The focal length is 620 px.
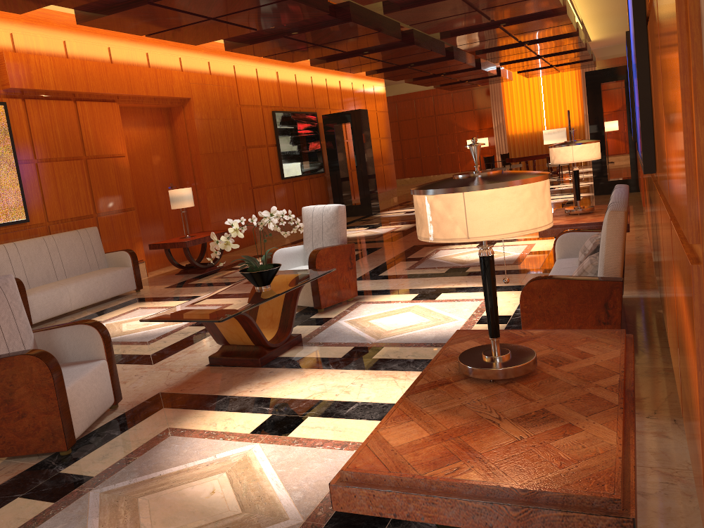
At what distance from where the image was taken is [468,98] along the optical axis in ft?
80.8

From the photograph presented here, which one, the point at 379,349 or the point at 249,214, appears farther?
the point at 249,214

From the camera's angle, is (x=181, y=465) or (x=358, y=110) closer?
(x=181, y=465)

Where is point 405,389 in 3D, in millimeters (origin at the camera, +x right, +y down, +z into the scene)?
(319, 746, 3749)

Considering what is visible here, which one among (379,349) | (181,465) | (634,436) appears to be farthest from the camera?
(379,349)

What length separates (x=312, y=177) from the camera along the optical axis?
14.6 metres

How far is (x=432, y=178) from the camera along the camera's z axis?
1021 inches

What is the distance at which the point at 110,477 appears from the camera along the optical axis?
3.11 meters

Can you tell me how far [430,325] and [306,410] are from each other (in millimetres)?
1666

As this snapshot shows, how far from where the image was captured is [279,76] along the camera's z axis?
13.4m

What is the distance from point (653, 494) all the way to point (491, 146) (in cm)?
2337

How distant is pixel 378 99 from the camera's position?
61.1ft

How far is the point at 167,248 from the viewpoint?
896 centimetres

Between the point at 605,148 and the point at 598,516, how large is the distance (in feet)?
40.5

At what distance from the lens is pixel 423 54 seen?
1250 cm

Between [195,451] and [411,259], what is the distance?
5167mm

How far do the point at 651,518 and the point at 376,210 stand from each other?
1295 centimetres

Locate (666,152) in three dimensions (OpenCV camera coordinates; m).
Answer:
(1.11, -0.39, 2.18)

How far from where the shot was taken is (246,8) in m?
7.19

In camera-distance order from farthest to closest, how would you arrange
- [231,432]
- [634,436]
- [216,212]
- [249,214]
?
[249,214]
[216,212]
[231,432]
[634,436]

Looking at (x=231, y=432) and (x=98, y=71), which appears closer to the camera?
(x=231, y=432)

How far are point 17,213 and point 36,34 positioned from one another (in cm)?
238

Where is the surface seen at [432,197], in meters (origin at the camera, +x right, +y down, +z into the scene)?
(0.25, -0.21, 1.95)
